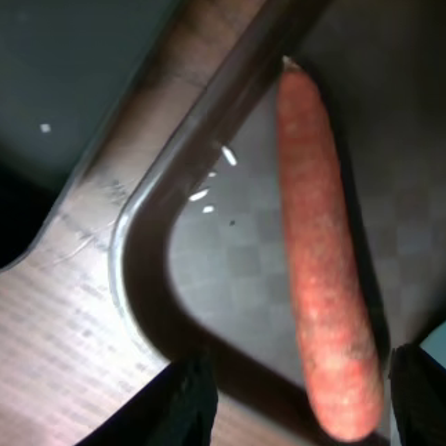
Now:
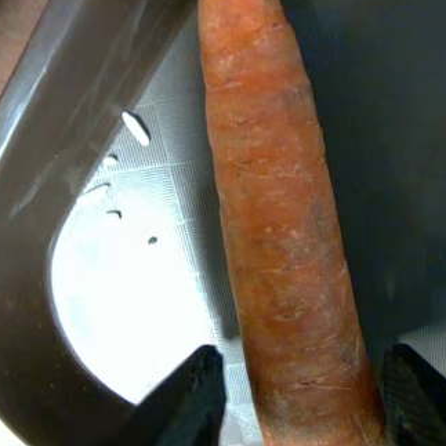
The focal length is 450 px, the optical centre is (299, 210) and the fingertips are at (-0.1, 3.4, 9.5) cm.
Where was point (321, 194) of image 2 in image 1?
[338, 196]
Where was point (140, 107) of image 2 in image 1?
[231, 145]
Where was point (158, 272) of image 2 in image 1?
[233, 242]
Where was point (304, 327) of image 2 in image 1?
[328, 269]
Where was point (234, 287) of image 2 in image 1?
[286, 248]
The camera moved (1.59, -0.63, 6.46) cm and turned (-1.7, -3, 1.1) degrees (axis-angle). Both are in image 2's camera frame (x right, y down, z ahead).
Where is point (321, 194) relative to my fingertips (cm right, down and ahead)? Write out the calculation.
In image 1: (338, 196)
Lens distortion: small
Without the rotation = (338, 196) rotated by (1.7, 3, -1.1) degrees = (362, 182)
Disparity in x = 362 − 321 = 41 px
Pixels from centre = 362 − 299 = 63 px
Depth = (focal length × move right − pixels from centre × move ahead) ÷ disparity = (450 × 1.59 − 63 × 6.46) ÷ 41 = (715.5 − 406.98) ÷ 41 = 308.52 ÷ 41 = 7.5 cm
Right of the camera = (x − centre x) × depth ÷ focal length = (321 − 299) × 7.5 ÷ 450 = 0.4 cm
Down from the camera = (y − centre y) × depth ÷ focal length = (194 − 210) × 7.5 ÷ 450 = -0.3 cm
Offset = (right, down, depth) − fingertips = (0.4, -0.3, 7.5) − (-0.1, 3.4, 9.5) = (0.5, -3.7, -2.0) cm
If I closed now, would that point be between the fingertips? no
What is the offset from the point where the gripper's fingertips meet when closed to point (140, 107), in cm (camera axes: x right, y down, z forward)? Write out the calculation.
In image 1: (231, 145)
Lens distortion: small
Without the rotation = (231, 145) rotated by (1.7, 3, -1.1) degrees = (253, 133)
Disparity in x = 253 − 140 = 113 px
Pixels from centre = 253 − 299 = -46 px
Depth = (focal length × move right − pixels from centre × move ahead) ÷ disparity = (450 × 1.59 − (-46) × 6.46) ÷ 113 = (715.5 − (-297.16)) ÷ 113 = 1012.66 ÷ 113 = 9.0 cm
Right of the camera = (x − centre x) × depth ÷ focal length = (140 − 299) × 9.0 ÷ 450 = -3.2 cm
Down from the camera = (y − centre y) × depth ÷ focal length = (107 − 210) × 9.0 ÷ 450 = -2.1 cm
Offset = (right, down, depth) − fingertips = (-3.2, -2.1, 9.0) − (-0.1, 3.4, 9.5) = (-3.1, -5.5, -0.5) cm
If I closed now, would that point be between the fingertips? no
